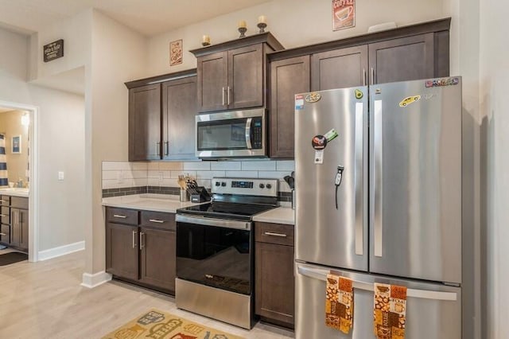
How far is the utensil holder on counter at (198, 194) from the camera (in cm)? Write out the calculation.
Opposite edges: (187, 194), (210, 194)
Actual span ≈ 26.3 cm
Span in pixels = 210 - 187 = 23 px
Focal length ≈ 280 px
Depth = focal length · actual span / span in pixels = 280 · 26.3 / 23 = 320.2 cm
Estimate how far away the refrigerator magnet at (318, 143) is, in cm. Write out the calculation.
Opposite edges: (311, 142), (327, 142)
Actual span ≈ 10.0 cm
Span in pixels = 327 - 311 = 16 px
Depth = focal length · actual span / span in pixels = 280 · 10.0 / 16 = 175.0 cm
